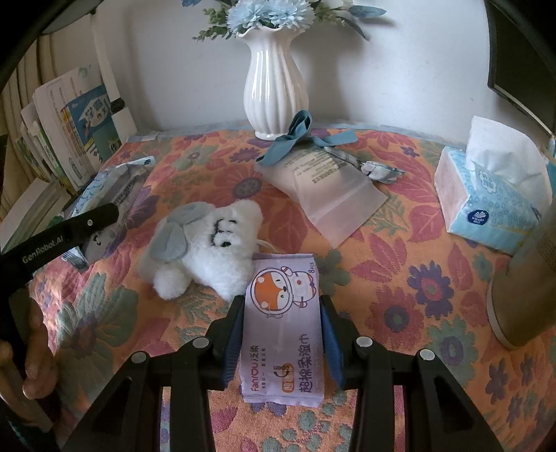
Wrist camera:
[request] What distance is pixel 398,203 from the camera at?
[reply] ~17.7 centimeters
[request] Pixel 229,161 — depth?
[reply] ~25.1 centimeters
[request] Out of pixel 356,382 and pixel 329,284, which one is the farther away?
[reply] pixel 329,284
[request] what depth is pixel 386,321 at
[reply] ~11.4 centimeters
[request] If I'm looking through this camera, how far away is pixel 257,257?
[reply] ~12.9 centimeters
